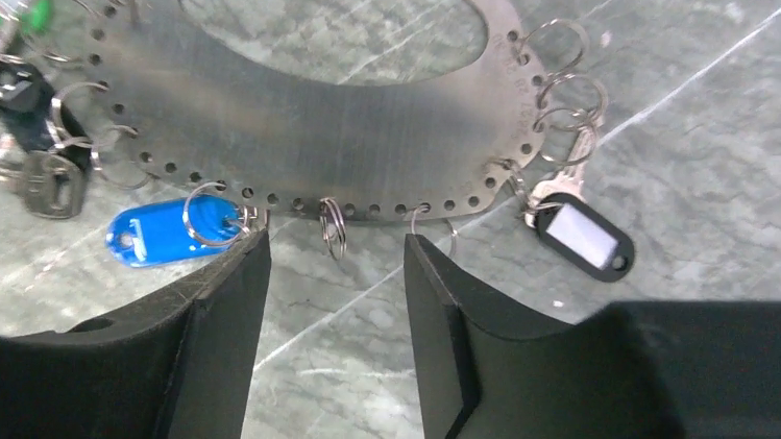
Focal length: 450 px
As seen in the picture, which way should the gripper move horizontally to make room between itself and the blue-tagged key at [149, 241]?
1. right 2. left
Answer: 1
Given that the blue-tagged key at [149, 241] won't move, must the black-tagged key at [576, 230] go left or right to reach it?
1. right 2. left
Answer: 2
